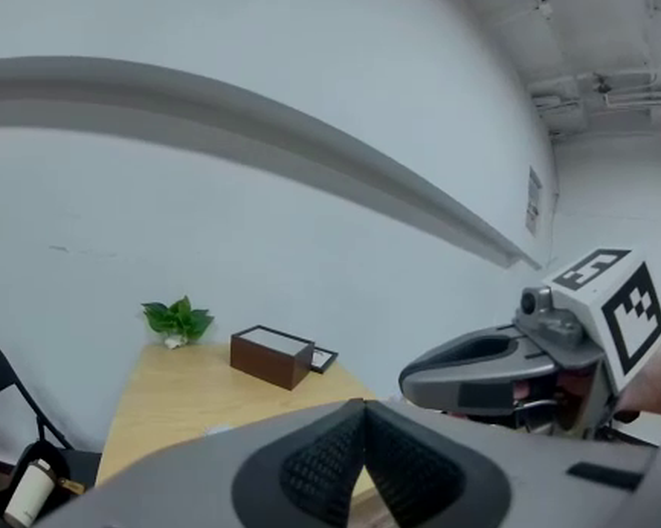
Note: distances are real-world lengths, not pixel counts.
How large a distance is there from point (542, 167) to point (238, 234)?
2.756m

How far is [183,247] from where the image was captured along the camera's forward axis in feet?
2.243

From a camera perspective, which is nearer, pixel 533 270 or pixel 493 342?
pixel 493 342

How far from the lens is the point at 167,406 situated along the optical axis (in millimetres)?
394

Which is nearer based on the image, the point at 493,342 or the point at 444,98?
the point at 493,342

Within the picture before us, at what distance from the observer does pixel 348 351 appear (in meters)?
1.000

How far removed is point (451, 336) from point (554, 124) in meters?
2.756

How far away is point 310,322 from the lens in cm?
90.3

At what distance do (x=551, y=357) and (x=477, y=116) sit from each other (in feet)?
5.009

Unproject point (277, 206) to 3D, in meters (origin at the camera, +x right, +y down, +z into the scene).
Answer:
(-0.188, -0.201, 0.806)

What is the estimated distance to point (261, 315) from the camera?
2.667 ft

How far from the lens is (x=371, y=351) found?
41.87 inches

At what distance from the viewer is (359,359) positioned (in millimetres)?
1032

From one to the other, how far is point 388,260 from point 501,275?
4.453 feet

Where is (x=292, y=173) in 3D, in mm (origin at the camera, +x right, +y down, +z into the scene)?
(-141, -327, 817)

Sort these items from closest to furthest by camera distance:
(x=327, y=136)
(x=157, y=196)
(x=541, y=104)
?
1. (x=157, y=196)
2. (x=327, y=136)
3. (x=541, y=104)

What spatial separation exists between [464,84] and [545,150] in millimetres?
1739

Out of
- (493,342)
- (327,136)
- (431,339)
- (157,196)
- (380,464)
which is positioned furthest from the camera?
(431,339)

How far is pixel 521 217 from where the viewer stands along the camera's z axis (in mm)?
1449

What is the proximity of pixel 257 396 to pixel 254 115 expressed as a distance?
0.828 meters

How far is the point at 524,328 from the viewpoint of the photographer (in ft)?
0.455

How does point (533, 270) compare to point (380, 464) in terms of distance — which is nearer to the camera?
point (380, 464)

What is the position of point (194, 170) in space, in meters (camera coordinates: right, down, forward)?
(-0.431, -0.299, 0.673)
